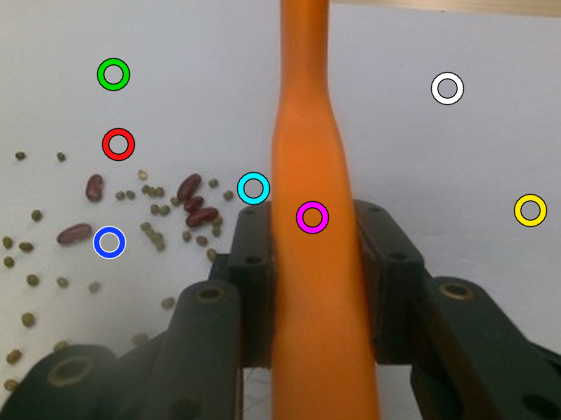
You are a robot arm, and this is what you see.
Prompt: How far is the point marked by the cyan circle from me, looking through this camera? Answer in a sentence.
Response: That's 19.9 centimeters.

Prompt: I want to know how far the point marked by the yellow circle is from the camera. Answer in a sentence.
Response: The point marked by the yellow circle sits about 18.3 centimeters away.

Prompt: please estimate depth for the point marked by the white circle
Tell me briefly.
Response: Estimated at 24.3 centimeters.

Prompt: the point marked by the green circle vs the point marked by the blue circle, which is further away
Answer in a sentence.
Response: I'd go with the point marked by the green circle.

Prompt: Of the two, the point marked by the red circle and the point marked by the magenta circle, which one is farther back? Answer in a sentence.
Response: That's the point marked by the red circle.

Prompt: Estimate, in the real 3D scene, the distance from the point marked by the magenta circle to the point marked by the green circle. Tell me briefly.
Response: approx 25.2 centimeters

